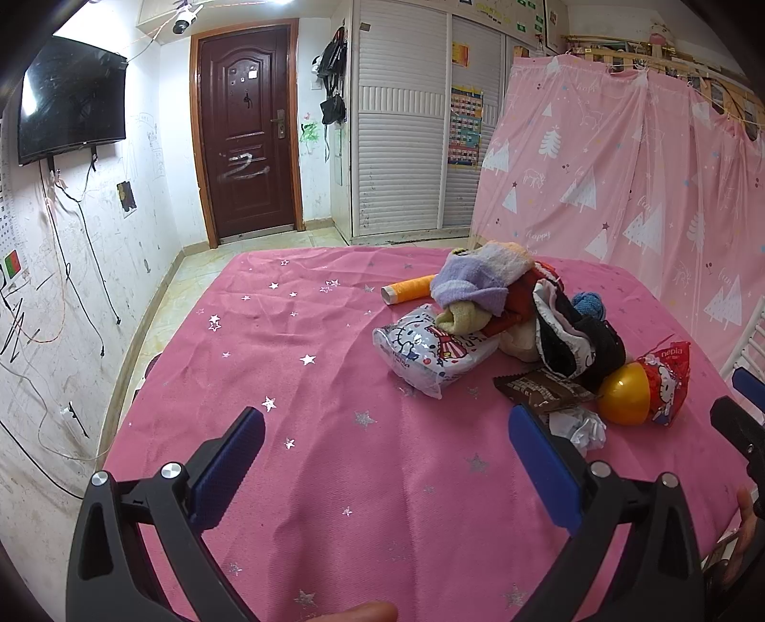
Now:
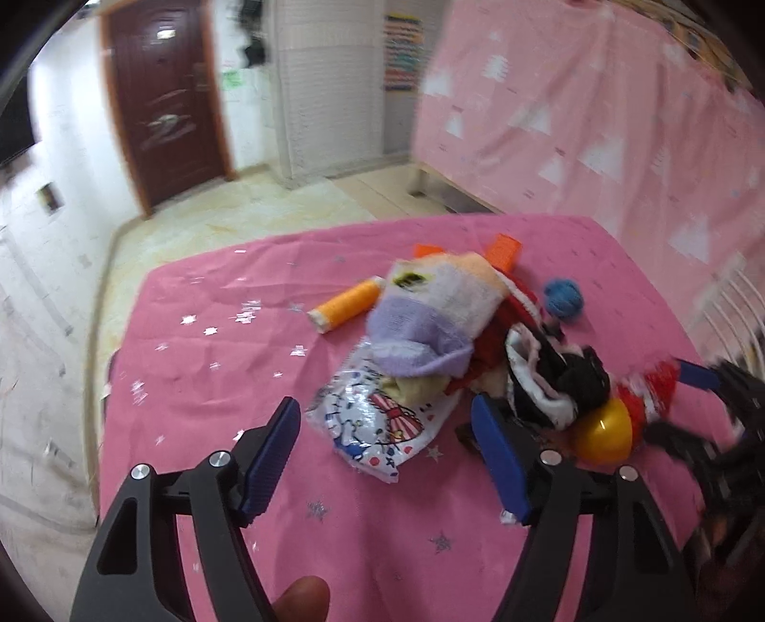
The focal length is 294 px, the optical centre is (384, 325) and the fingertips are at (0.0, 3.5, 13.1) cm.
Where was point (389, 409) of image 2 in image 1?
[442, 336]
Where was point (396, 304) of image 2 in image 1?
[453, 263]
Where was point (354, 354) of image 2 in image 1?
[416, 310]
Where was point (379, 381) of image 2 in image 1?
[435, 320]
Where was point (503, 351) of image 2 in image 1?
[531, 300]
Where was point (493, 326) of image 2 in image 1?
[523, 285]
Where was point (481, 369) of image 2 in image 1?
[515, 320]
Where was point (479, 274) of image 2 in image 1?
[514, 249]
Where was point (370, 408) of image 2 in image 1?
[426, 333]
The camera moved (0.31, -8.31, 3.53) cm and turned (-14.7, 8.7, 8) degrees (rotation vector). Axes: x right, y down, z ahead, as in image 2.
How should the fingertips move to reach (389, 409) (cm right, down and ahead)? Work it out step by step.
In image 1: (442, 336)
Lens distortion: small
Corrected for the turn = (442, 336) rotated by (14.7, -8.7, -8) degrees = (393, 255)
Parallax in y = 255 - 409 = -154 px
Pixels from centre = 255 - 325 = -70 px
Depth = (focal length × move down - pixels from centre × move ahead) / parallax = (294 × (-8.31) - (-70) × 3.53) / (-154) = (-2443.14 - (-247.1)) / (-154) = -2196.04 / (-154) = 14.3 cm
Right of the camera ≈ 0.3 cm
Down from the camera ≈ 4.2 cm
From the fingertips = (right, down, depth) - fingertips = (0.3, 4.2, 14.3) - (0.0, 3.5, 13.1) = (0.3, 0.7, 1.2) cm
If I closed now, would that point be between the fingertips? maybe
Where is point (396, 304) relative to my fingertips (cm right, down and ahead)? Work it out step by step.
In image 1: (453, 263)
Lens distortion: small
Corrected for the turn = (453, 263) rotated by (14.7, -8.7, -8) degrees = (396, 173)
Parallax in y = 173 - 304 = -131 px
Pixels from centre = 173 - 325 = -152 px
Depth = (focal length × move down - pixels from centre × move ahead) / parallax = (294 × (-8.31) - (-152) × 3.53) / (-131) = (-2443.14 - (-536.56)) / (-131) = -1906.58 / (-131) = 14.6 cm
Right of the camera = (x - centre x) × depth / focal length = (396 - 384) × 14.6 / 294 = 0.6 cm
Down from the camera = (y - centre y) × depth / focal length = (304 - 325) × 14.6 / 294 = -1.0 cm
From the fingertips = (right, down, depth) - fingertips = (0.6, -1.0, 14.6) - (0.0, 3.5, 13.1) = (0.6, -4.5, 1.5) cm
If I closed now, would that point be between the fingertips? no
